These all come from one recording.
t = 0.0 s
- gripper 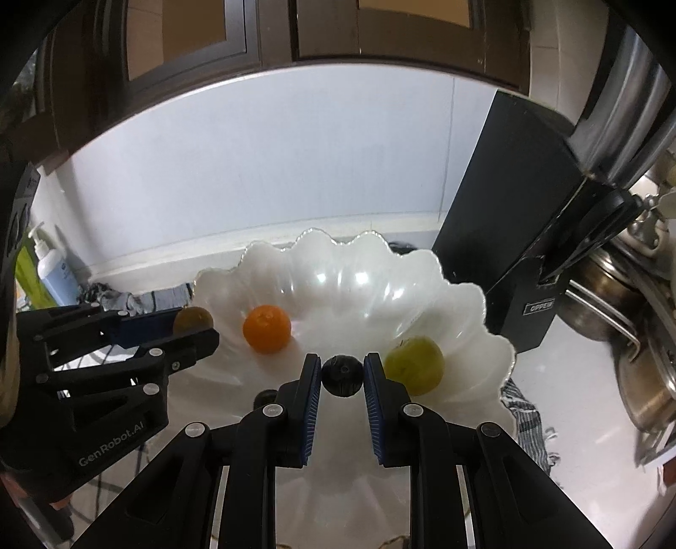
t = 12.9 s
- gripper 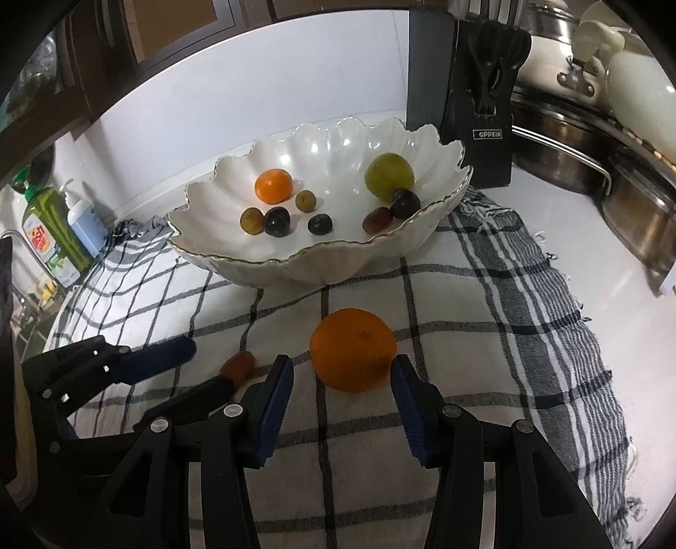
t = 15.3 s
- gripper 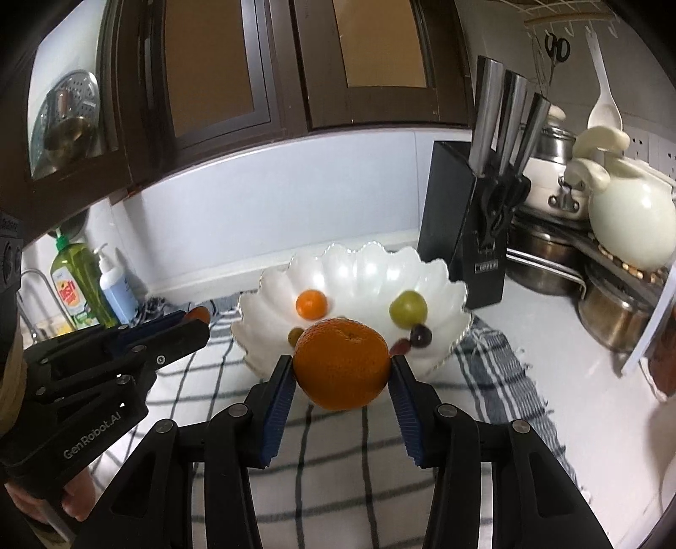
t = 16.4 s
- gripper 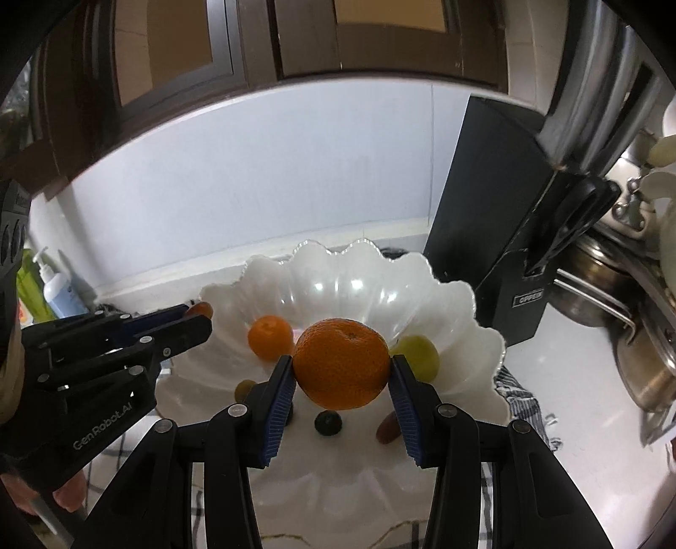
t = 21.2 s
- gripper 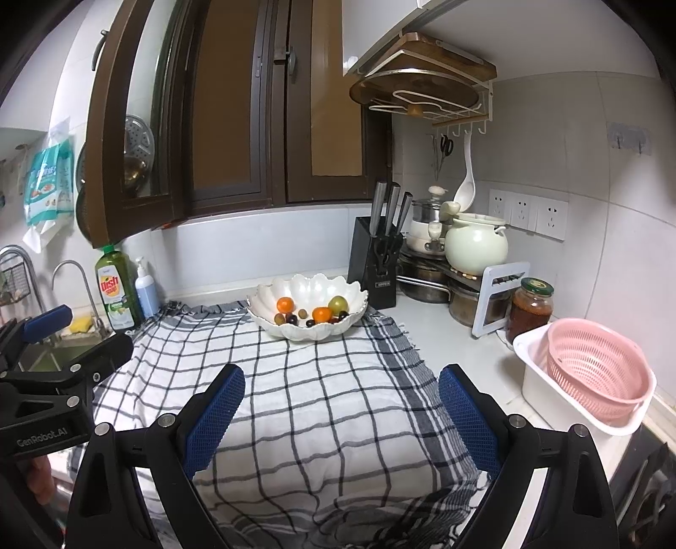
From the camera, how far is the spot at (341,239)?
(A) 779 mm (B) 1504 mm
A
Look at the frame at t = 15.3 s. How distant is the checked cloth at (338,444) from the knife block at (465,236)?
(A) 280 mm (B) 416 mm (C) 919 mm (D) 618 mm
A
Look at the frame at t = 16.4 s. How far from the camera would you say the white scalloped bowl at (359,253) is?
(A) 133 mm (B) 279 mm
B
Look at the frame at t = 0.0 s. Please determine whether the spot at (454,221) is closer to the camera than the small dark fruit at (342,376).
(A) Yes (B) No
B
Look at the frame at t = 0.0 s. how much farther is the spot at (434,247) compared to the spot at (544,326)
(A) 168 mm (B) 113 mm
B
